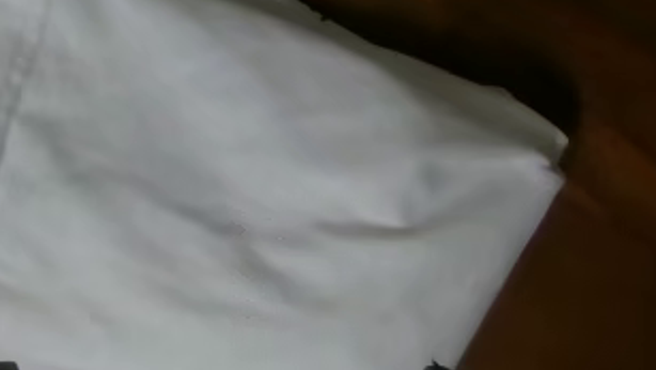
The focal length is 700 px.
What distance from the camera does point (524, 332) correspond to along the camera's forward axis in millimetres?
255

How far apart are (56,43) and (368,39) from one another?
0.106m

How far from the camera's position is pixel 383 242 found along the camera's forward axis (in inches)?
9.67

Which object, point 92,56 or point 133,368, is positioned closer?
point 92,56

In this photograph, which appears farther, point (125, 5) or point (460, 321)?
point (460, 321)

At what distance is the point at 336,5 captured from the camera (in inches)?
9.02

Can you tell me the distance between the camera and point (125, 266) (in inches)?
9.63

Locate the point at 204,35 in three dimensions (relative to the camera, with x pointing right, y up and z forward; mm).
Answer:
(-42, 50, 228)

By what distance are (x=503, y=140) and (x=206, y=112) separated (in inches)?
3.91

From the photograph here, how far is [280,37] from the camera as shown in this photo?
0.229 m

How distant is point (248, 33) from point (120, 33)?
44 mm

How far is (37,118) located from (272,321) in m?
0.111

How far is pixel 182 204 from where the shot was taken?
24.1cm

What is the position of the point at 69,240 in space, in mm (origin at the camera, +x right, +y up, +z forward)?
(-94, -20, 242)

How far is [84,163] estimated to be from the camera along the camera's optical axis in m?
0.237

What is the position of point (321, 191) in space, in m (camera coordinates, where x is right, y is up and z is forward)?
(-0.003, -0.002, 0.241)

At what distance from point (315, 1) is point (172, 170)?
75 millimetres

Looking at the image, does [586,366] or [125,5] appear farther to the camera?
[586,366]

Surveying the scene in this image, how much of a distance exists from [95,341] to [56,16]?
0.389 feet

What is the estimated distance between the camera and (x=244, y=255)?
245 millimetres

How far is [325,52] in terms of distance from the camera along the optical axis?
0.757ft
